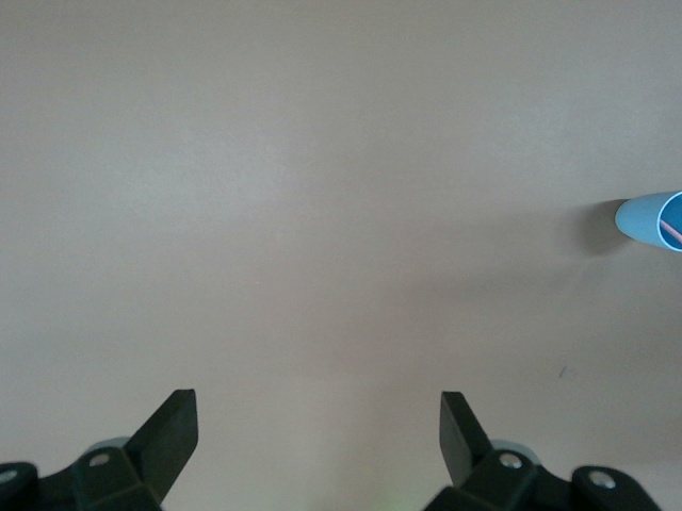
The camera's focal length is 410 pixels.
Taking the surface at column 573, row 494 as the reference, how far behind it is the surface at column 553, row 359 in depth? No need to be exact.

Approx. 0.55 meters

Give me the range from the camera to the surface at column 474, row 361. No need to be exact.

Approx. 0.65 meters

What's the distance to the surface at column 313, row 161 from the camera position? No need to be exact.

Approx. 0.61 meters

